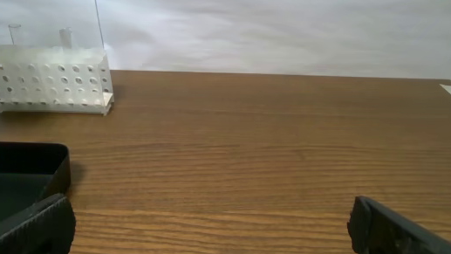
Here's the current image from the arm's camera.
the on-screen vertical direction for getting the rack at (45, 82) to the tray at (3, 159) is down
The sideways direction that takes the gripper away from the tray at (3, 159) is right.
In image coordinates, the rack at (45, 82) lies on the following side of the gripper: left.
